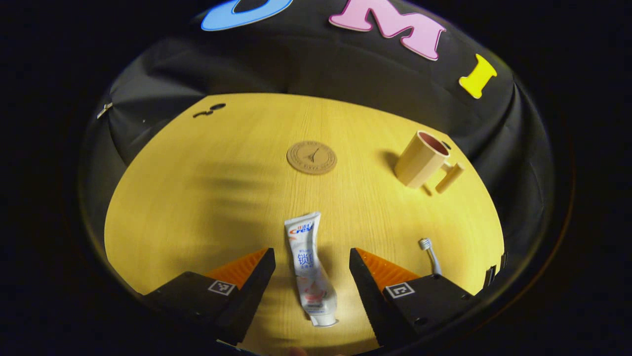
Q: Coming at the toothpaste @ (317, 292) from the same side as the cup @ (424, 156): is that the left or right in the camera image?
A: Right.
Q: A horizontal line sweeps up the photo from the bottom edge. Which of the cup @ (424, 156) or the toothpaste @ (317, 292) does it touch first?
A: The toothpaste.
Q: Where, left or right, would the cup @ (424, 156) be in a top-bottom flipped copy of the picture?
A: Right.
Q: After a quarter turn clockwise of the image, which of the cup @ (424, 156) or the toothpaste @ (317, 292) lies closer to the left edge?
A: The toothpaste.
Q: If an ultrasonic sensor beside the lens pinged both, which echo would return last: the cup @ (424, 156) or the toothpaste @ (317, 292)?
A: The cup.
